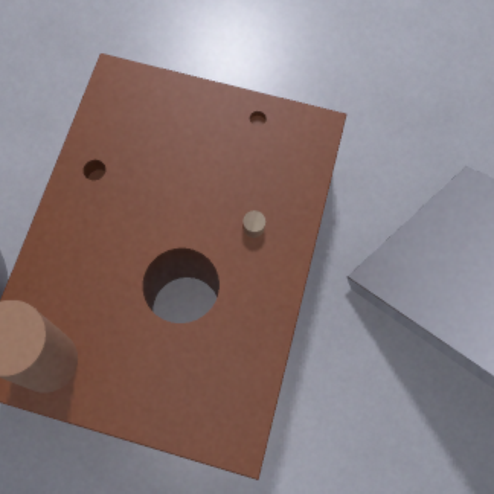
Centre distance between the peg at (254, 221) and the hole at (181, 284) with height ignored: 3.5 centimetres
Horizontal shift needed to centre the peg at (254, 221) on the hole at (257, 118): 4.6 centimetres
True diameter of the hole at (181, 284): 2.8 centimetres
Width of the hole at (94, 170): 0.9 centimetres
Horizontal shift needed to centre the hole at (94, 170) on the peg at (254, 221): 6.5 centimetres
